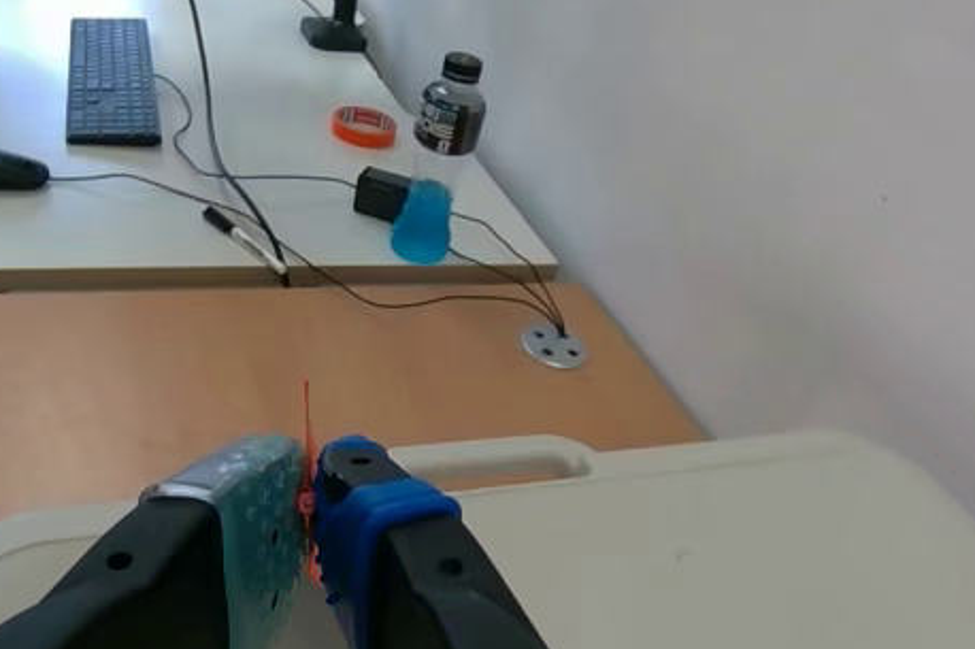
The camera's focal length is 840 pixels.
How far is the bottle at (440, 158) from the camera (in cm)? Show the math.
Physical size ≈ 22.6 cm
Edge pixels: (415, 263), (467, 54)
Size in pixels = sqrt((467 - 415)^2 + (263 - 54)^2) = 215 px
Distance from the camera = focal length * physical size / size in pixels = 840 * 22.6 / 215 = 88.3 cm
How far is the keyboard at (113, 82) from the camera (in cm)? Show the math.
Physical size ≈ 11.0 cm
Edge pixels: (69, 82), (154, 82)
Size in pixels = 154 - 69 = 85 px
Distance from the camera = focal length * physical size / size in pixels = 840 * 11.0 / 85 = 108.7 cm
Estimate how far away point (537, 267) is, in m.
1.00
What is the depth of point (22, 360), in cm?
73.5
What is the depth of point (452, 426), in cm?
77.6
